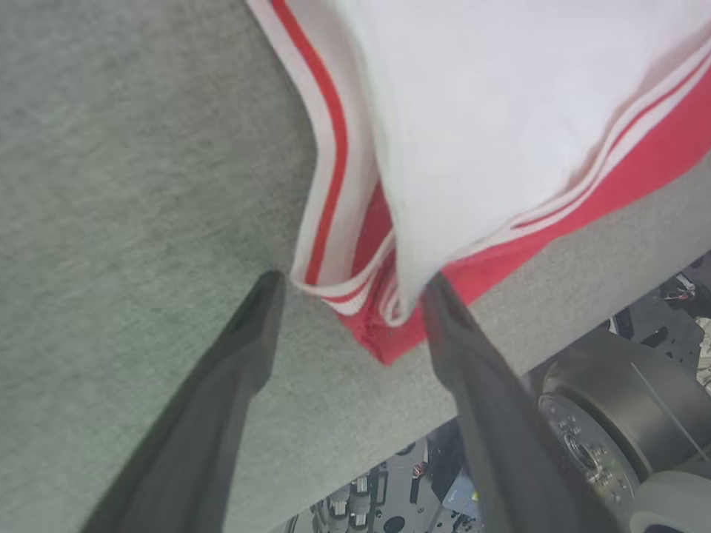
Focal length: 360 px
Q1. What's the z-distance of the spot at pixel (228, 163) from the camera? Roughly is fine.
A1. 10 centimeters.

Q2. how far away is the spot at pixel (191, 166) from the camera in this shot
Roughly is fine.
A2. 9 centimeters.

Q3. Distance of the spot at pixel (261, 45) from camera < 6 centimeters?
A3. No.

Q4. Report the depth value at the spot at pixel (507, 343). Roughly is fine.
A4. 15 centimeters.

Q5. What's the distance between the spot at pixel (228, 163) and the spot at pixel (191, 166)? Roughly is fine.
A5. 1 centimeter.

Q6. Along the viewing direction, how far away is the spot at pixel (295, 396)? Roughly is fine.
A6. 13 centimeters.

